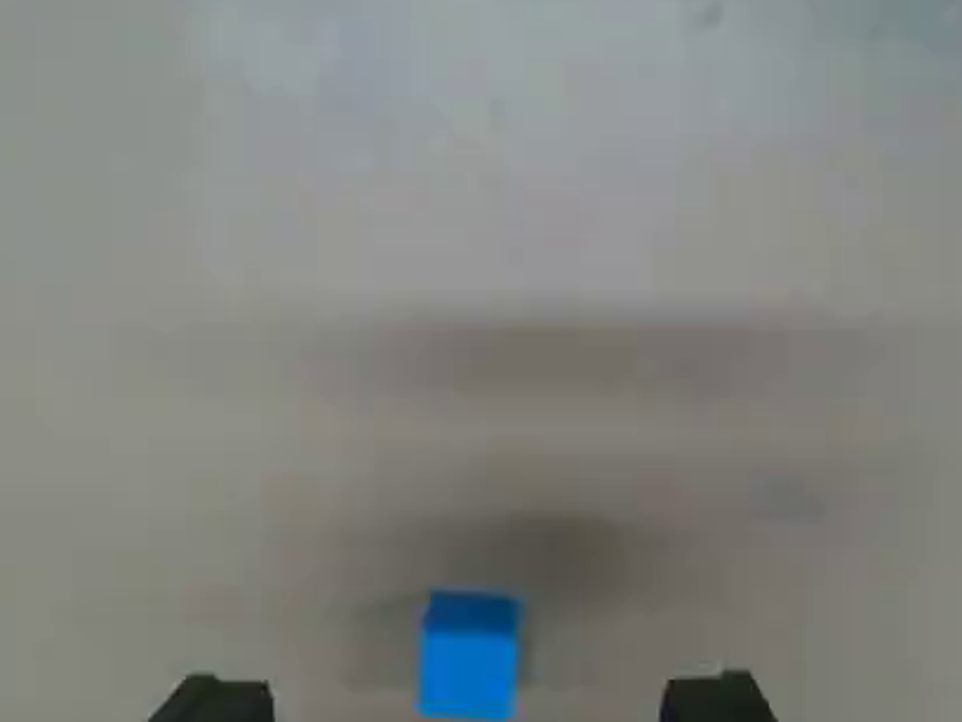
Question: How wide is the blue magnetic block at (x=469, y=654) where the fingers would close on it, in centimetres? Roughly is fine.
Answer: 4 cm

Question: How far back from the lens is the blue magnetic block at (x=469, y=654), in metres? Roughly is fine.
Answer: 0.33 m

